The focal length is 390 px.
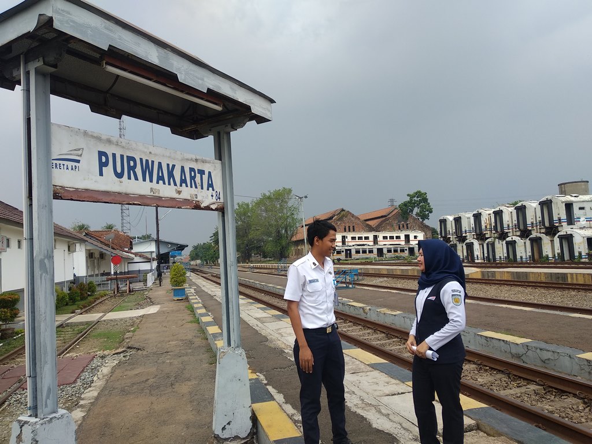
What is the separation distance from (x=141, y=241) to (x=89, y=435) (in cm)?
5671

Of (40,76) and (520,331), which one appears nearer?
(40,76)

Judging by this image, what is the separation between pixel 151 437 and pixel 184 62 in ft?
11.5

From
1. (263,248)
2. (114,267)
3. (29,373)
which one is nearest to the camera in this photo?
(29,373)

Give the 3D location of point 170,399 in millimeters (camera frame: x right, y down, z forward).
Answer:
(-1569, 2221, 4898)

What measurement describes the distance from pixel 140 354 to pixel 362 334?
14.8 feet

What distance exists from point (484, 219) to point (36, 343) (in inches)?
1269

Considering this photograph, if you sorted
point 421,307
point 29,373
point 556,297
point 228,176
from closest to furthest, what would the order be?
point 29,373 → point 421,307 → point 228,176 → point 556,297

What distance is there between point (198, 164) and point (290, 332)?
5847 millimetres

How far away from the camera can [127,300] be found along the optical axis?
19.5 m

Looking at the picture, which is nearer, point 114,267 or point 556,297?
point 556,297

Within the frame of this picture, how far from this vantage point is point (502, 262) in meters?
28.2

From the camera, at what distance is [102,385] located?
5684mm

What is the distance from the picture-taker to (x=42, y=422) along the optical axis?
230 cm

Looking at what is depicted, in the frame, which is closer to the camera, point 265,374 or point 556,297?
point 265,374

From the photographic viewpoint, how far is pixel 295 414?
3.95 meters

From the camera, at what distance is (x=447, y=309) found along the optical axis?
2588 millimetres

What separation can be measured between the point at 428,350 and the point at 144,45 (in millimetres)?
2887

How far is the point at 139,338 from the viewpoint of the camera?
9.04 m

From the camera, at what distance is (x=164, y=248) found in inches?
2127

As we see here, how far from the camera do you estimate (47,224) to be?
7.75 ft

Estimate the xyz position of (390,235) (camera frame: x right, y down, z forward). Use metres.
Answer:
(14.87, 2.05, 61.50)

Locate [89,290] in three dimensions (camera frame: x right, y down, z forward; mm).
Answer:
(-11500, 3812, 21750)
